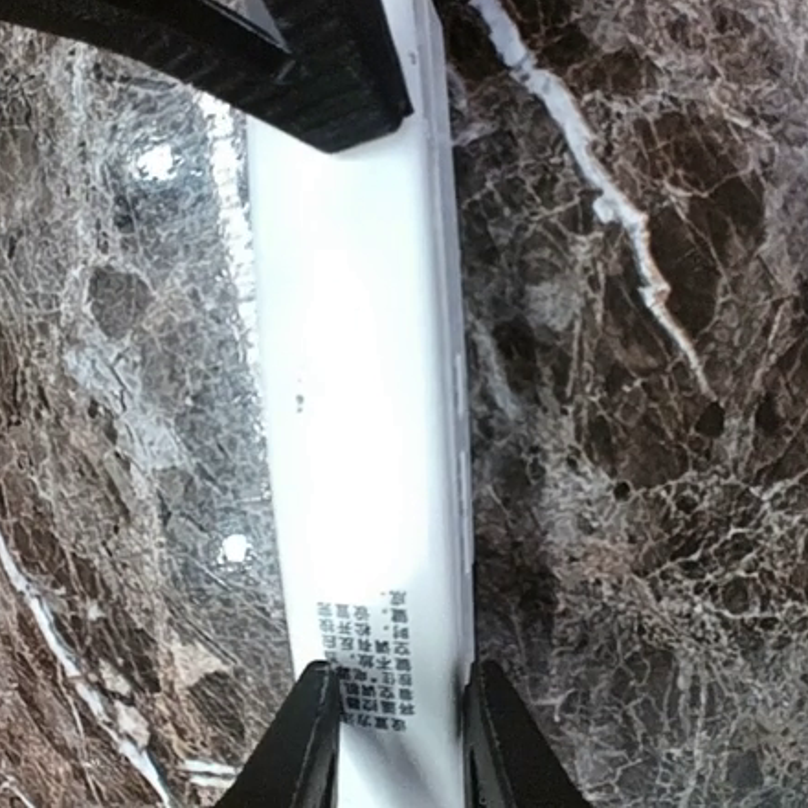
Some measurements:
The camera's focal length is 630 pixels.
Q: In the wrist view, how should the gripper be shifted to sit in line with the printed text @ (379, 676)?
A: 0.4 centimeters left, 0.3 centimeters up
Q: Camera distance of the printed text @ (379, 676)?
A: roughly 9.2 centimeters
